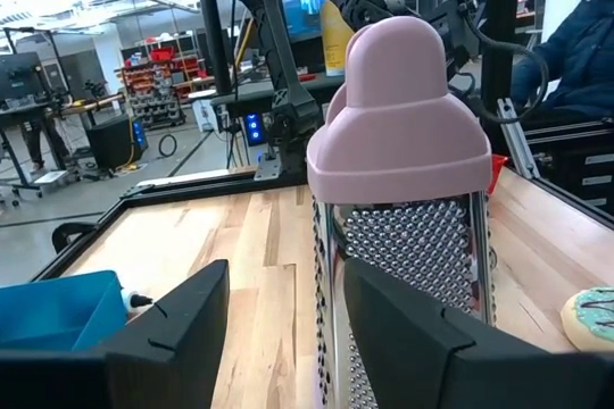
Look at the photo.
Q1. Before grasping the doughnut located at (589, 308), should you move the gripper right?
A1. yep

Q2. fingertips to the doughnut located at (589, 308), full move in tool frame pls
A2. right 248 millimetres, down 114 millimetres, forward 143 millimetres

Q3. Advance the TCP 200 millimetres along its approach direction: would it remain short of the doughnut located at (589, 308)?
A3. nope

